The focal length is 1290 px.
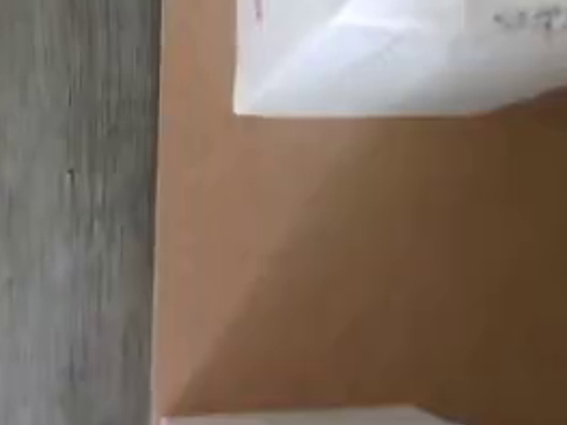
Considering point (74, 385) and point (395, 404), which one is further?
point (74, 385)

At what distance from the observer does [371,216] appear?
13.38 inches

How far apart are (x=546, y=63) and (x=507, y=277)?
116 millimetres

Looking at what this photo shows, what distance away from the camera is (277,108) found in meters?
0.320

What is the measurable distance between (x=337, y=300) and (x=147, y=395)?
93 millimetres

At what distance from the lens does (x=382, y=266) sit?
340 millimetres

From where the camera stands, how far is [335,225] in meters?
0.339

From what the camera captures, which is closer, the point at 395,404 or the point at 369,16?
the point at 369,16

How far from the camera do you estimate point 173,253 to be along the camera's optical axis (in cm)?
33.5

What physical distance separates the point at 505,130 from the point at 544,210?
0.023 meters

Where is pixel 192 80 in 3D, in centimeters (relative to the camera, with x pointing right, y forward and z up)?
(-2.3, 33.8, 3.4)

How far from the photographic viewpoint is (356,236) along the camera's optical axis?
33.9 centimetres

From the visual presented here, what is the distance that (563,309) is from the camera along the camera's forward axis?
34.4 cm

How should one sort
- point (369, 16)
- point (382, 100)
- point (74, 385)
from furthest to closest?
point (74, 385), point (382, 100), point (369, 16)

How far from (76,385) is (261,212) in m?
0.101

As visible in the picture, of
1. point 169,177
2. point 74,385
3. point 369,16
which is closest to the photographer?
point 369,16

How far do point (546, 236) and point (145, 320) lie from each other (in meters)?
0.128

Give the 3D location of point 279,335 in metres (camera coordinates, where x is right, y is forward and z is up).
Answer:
(-0.001, 0.336, -0.032)

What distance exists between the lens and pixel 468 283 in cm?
34.2

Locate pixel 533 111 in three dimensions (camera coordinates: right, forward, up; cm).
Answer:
(6.4, 34.5, 2.6)

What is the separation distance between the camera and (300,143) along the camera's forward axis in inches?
13.34

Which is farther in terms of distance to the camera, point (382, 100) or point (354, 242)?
point (354, 242)

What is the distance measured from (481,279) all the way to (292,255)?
0.161ft
